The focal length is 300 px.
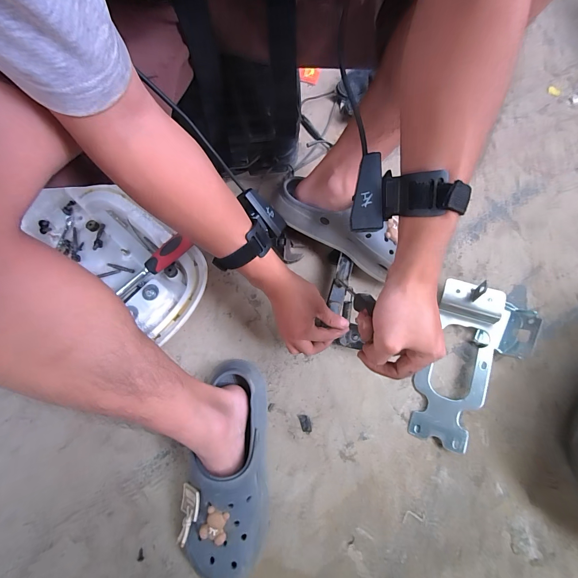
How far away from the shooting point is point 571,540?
420 millimetres

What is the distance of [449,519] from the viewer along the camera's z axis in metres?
0.429

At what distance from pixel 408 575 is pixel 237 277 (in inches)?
19.87

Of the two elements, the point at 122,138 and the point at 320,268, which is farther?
the point at 320,268

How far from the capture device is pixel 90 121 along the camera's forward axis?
0.215m

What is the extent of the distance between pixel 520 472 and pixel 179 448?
51.7 cm

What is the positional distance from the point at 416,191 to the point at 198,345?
0.403 m

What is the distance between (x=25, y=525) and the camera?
1.380ft

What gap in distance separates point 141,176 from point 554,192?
28.89 inches

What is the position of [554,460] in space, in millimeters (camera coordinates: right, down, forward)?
(401, 259, 446)

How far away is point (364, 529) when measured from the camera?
42.3cm

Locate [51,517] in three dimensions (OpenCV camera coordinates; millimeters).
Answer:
(-341, 327, 423)

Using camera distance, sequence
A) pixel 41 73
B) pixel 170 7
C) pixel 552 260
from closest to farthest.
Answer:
1. pixel 41 73
2. pixel 170 7
3. pixel 552 260

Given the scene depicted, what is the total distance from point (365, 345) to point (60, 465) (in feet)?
1.612

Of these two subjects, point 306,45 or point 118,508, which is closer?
point 306,45

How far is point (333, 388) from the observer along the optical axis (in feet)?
1.575

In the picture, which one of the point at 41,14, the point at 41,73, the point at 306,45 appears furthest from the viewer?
the point at 306,45

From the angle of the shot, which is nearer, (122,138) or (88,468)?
(122,138)

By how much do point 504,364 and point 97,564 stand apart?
0.683 m

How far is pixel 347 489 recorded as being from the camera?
43.8 centimetres

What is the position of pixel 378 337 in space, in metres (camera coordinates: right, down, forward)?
(0.082, 0.044, 0.270)

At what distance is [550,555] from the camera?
41.4 cm

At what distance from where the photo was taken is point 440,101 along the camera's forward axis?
227 mm
